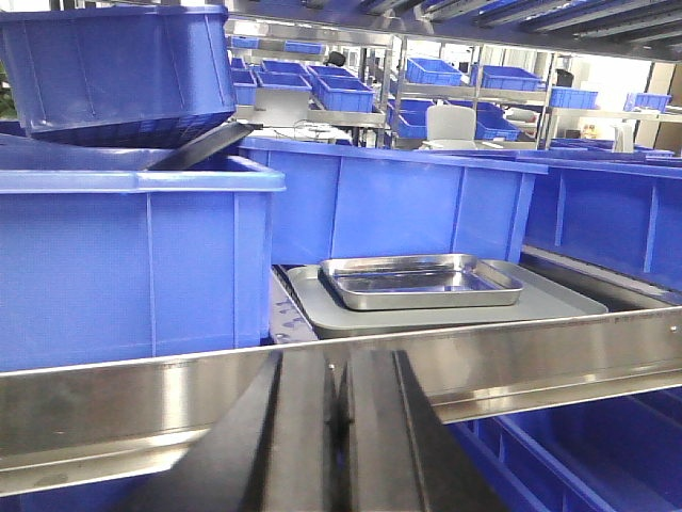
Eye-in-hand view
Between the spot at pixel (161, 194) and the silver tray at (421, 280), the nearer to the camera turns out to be the spot at pixel (161, 194).
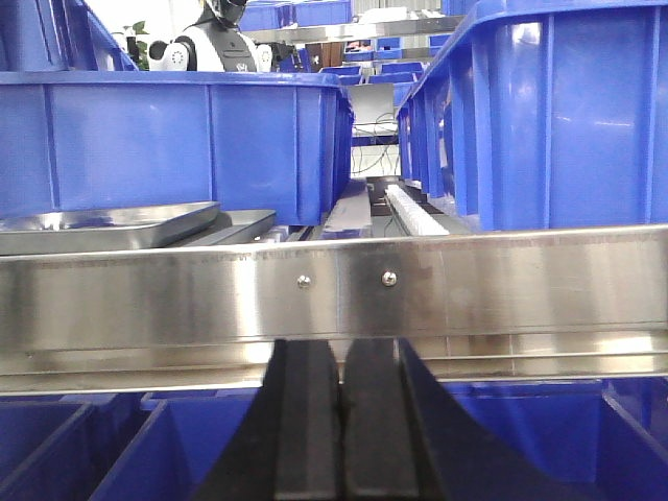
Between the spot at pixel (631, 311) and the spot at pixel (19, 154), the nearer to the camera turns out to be the spot at pixel (631, 311).
